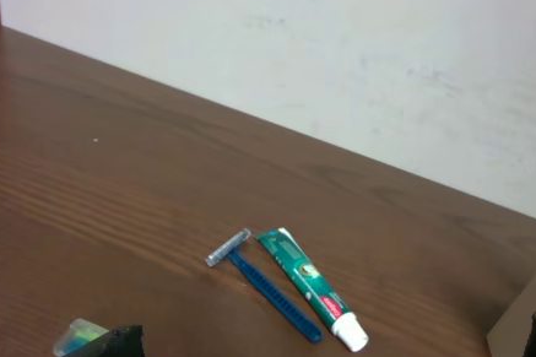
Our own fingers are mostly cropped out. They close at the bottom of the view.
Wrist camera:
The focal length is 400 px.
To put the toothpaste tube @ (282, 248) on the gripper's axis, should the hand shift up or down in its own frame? Down.
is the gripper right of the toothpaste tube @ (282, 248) Yes.
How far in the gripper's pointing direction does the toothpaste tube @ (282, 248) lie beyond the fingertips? About 23.5 cm.
